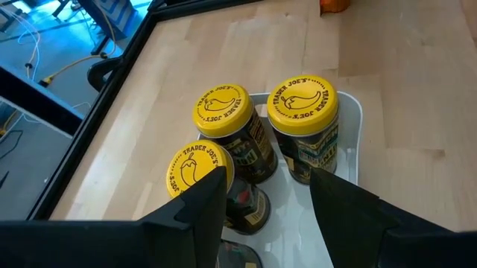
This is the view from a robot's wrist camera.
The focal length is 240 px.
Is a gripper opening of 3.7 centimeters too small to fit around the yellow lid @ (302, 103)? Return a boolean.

true

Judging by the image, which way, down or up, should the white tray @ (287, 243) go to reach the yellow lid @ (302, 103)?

up

